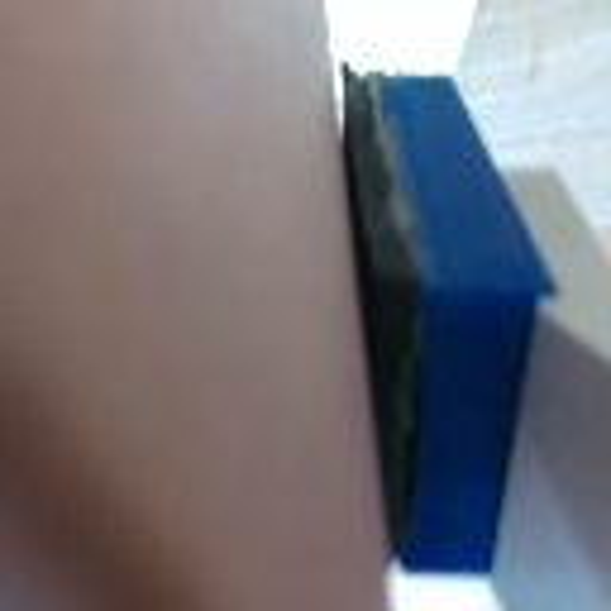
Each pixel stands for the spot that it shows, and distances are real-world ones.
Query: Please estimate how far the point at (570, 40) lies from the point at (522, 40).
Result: 22 millimeters.
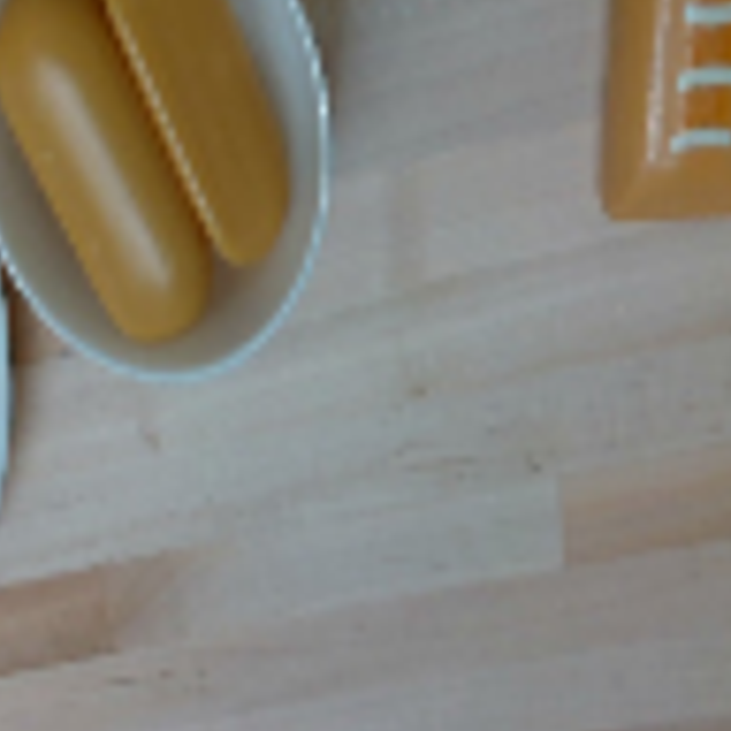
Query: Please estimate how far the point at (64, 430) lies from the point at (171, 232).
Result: 101 millimeters.
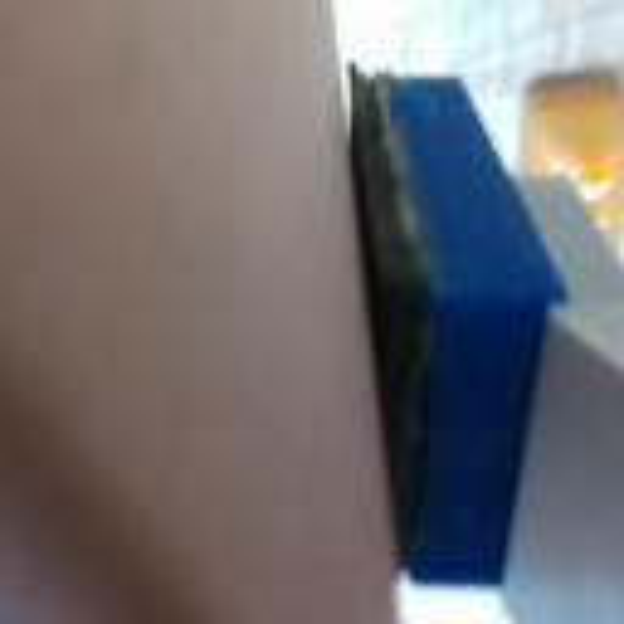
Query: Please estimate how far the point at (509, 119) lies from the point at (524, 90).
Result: 11 millimeters.
